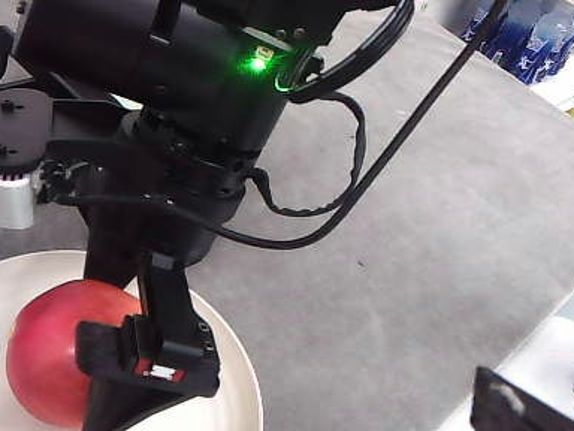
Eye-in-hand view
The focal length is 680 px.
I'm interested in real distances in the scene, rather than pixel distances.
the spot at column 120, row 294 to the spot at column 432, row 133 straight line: 51.6 centimeters
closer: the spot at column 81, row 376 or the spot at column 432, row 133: the spot at column 81, row 376
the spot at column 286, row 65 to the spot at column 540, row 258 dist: 48.0 centimeters
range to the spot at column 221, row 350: 42.4 centimeters
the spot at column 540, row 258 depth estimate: 67.2 centimeters
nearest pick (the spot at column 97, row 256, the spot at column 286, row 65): the spot at column 286, row 65
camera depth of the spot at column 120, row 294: 34.6 centimeters
